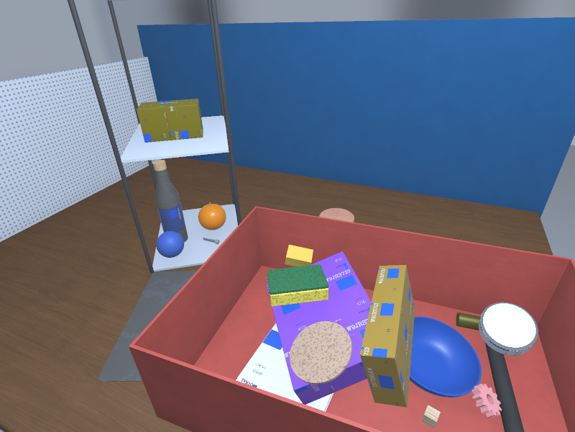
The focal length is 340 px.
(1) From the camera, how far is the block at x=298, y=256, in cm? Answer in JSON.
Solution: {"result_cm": 66.4}
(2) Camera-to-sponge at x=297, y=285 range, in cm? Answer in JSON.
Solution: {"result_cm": 58.0}
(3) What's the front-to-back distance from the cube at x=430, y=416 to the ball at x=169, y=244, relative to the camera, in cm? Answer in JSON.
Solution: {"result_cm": 33.8}
